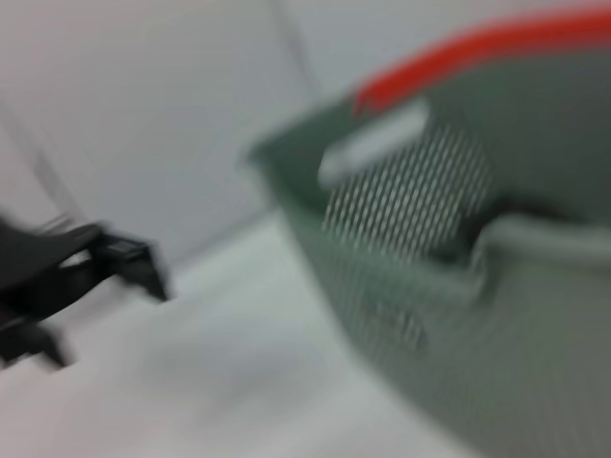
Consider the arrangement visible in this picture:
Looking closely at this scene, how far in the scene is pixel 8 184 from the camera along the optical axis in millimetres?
776

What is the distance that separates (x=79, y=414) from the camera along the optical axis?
625mm

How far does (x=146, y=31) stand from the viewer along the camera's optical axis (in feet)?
2.598

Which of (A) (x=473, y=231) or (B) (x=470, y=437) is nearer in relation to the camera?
(B) (x=470, y=437)

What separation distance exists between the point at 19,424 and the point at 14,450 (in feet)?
0.146

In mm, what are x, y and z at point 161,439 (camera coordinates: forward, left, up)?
(535, 122, -178)

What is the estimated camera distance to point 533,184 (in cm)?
56.2

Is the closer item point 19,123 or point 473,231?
point 473,231

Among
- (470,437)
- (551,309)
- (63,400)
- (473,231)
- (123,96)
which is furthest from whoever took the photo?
(123,96)

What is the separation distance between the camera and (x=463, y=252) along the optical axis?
1.897 feet

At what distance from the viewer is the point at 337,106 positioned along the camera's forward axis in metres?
0.514

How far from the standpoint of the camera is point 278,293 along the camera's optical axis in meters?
0.687

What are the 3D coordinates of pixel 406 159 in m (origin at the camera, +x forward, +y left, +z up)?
(0.547, -0.088, 0.061)

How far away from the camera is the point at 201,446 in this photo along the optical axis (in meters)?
0.506

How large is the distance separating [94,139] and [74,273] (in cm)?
43.2

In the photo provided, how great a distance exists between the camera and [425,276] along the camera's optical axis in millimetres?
280

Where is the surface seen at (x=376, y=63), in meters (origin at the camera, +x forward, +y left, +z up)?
(0.731, -0.082, 0.192)

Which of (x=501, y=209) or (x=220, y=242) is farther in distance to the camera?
(x=220, y=242)

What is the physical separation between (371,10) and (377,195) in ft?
0.823

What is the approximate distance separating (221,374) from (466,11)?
451mm

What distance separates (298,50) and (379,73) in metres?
0.172

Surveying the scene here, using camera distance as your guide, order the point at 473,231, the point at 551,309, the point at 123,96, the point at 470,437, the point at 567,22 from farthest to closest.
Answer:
the point at 123,96, the point at 473,231, the point at 567,22, the point at 470,437, the point at 551,309

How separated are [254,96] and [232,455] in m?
0.523
